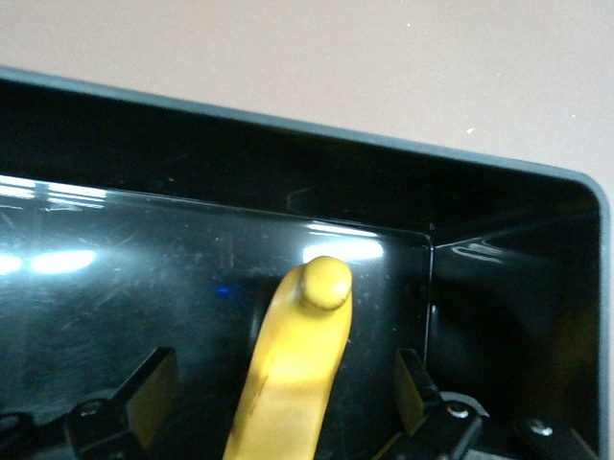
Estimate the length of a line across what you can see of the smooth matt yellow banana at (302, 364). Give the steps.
True size ≈ 3.6 cm
Opposite edges: (253, 351), (334, 374)
Apparent size = √((334 - 253)² + (374 - 351)²) = 84 px
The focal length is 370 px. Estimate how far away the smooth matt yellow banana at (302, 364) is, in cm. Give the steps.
Distance = focal length · true size / apparent size = 370 · 3.6 / 84 = 15.9 cm
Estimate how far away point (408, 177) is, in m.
0.138
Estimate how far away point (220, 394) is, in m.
0.189
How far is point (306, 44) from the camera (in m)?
0.223
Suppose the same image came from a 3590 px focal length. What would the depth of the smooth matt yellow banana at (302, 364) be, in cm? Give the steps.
Distance = focal length · true size / apparent size = 3590 · 3.6 / 84 = 153.9 cm
